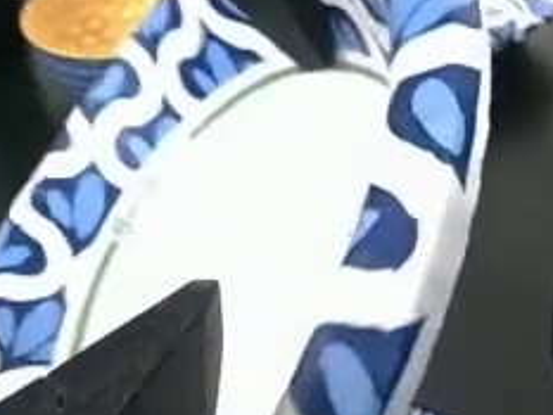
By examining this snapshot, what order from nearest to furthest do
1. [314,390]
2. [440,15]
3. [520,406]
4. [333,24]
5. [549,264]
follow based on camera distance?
[314,390], [440,15], [333,24], [520,406], [549,264]

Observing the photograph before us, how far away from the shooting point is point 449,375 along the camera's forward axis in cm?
31.6

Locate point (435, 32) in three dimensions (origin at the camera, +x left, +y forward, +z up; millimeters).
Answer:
(-23, 111, 26)

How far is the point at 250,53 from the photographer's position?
19.9 cm

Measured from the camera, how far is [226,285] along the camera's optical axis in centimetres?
17.2

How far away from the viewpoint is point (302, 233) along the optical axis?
164 mm

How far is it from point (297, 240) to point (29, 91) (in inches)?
14.52

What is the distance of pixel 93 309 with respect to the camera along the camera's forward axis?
0.202 metres

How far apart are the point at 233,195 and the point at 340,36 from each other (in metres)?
0.046

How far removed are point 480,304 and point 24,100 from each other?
11.93 inches

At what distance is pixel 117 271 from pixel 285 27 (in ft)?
0.255

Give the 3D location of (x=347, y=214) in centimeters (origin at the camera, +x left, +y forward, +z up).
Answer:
(-1.5, 15.7, -0.1)

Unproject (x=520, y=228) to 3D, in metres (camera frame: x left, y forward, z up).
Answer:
(-0.121, 0.374, -0.011)

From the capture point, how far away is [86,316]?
0.662ft

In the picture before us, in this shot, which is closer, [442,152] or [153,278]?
[442,152]

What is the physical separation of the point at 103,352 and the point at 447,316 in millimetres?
275

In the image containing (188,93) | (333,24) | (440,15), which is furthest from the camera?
(188,93)

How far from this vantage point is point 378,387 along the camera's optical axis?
90 mm

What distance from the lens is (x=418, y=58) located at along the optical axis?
108 mm

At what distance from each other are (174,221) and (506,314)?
19.5 centimetres

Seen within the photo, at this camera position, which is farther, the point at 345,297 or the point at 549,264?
the point at 549,264

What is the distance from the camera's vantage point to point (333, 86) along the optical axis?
177mm
